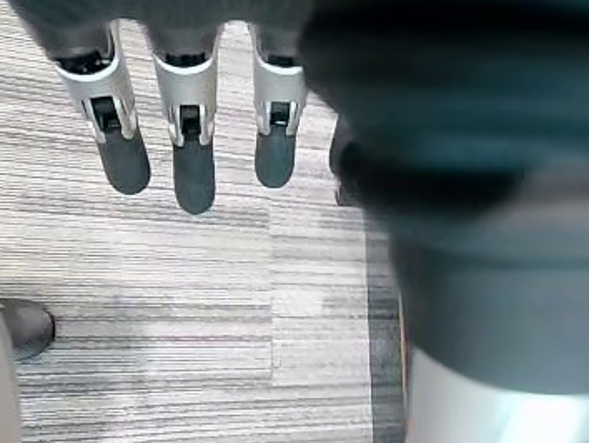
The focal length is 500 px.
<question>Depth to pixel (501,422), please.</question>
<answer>The camera is 6cm from pixel (501,422).</answer>
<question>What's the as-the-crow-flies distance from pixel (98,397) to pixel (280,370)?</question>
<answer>Around 23cm.</answer>
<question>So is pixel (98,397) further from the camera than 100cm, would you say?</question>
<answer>No.</answer>
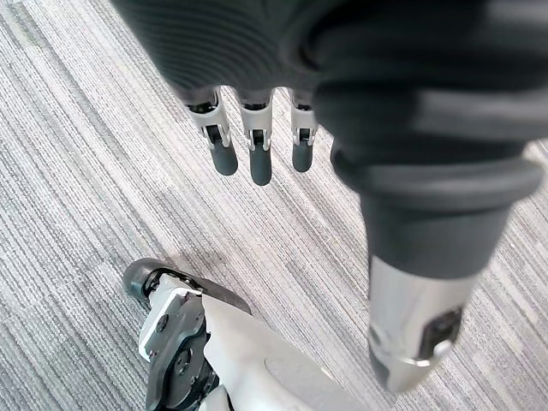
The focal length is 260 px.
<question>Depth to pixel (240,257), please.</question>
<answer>The camera is 46cm from pixel (240,257).</answer>
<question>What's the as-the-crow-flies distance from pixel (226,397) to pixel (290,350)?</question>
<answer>Around 4cm.</answer>
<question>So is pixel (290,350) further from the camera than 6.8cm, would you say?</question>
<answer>Yes.</answer>
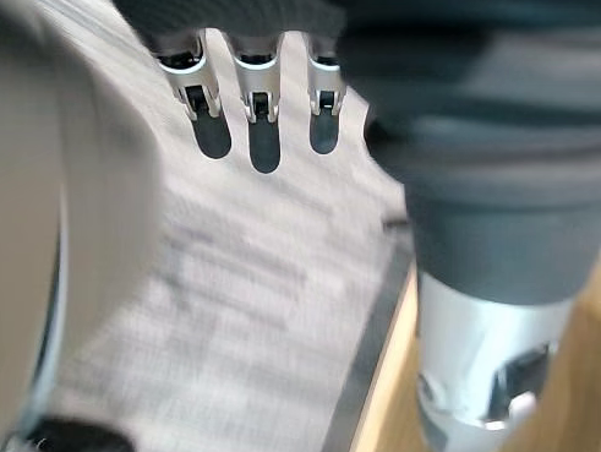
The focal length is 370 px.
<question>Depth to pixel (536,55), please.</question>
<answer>The camera is 4cm from pixel (536,55).</answer>
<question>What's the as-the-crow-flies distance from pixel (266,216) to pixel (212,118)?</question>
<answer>Around 44cm.</answer>
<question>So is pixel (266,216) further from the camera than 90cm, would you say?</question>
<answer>No.</answer>
